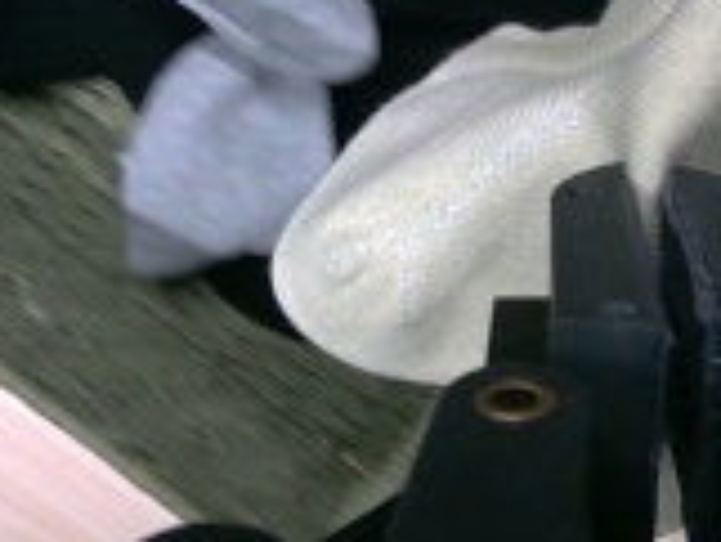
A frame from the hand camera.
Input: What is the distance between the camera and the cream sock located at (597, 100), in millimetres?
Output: Roughly 131 millimetres from the viewpoint.
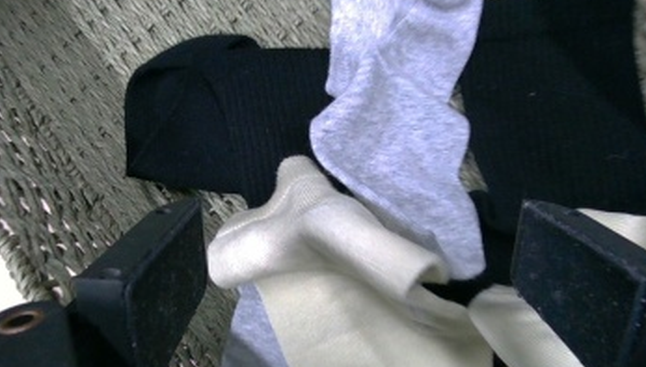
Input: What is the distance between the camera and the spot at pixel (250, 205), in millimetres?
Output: Roughly 181 millimetres from the viewpoint.
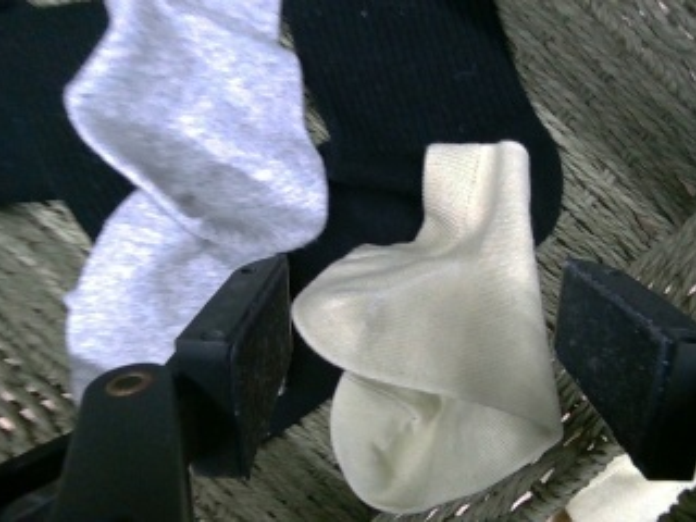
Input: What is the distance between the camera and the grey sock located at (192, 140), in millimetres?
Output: Roughly 159 millimetres from the viewpoint.
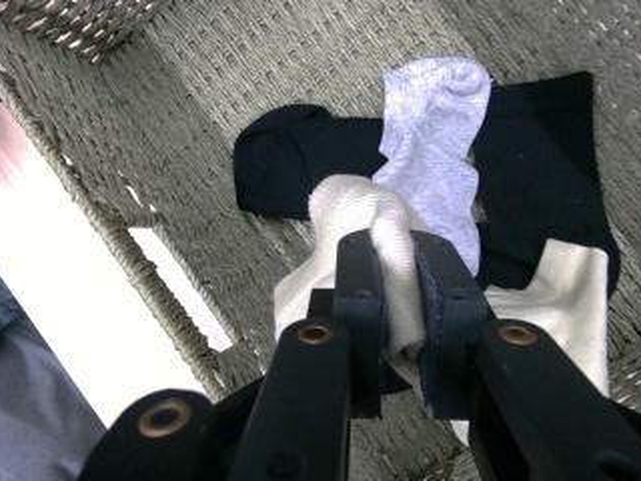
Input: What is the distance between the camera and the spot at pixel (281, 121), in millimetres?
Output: Roughly 285 millimetres from the viewpoint.
